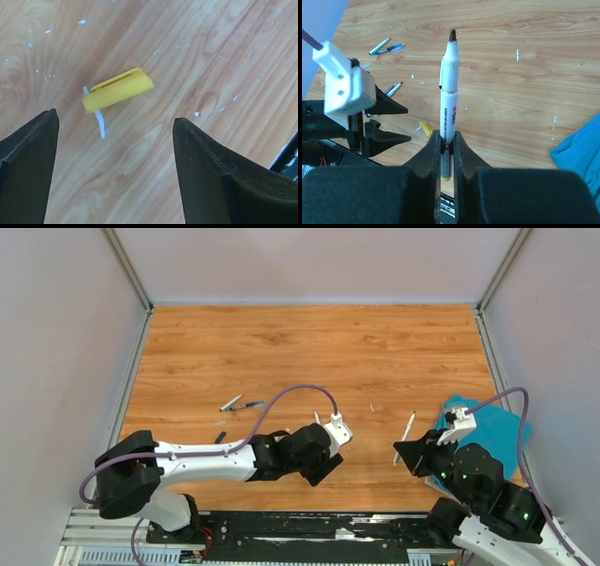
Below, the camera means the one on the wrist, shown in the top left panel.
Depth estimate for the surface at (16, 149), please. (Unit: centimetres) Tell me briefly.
About 9.7 cm from the camera.
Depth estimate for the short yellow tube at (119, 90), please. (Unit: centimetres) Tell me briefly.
About 19.4 cm from the camera.
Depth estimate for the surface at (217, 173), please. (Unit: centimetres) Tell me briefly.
About 8.6 cm from the camera.
